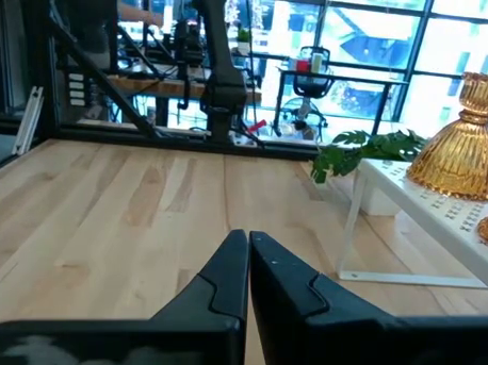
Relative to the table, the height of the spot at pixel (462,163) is 16.6 cm.
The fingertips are 17.4 cm off the table.
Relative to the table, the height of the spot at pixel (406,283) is 0.0 cm.
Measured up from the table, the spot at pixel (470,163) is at 16.7 cm.
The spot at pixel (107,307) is 0.0 cm above the table.
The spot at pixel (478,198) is 14.3 cm above the table.
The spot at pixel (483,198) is 14.3 cm above the table.
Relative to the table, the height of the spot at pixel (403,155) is 11.4 cm.
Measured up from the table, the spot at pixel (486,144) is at 18.1 cm.
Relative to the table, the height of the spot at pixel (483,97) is 21.4 cm.
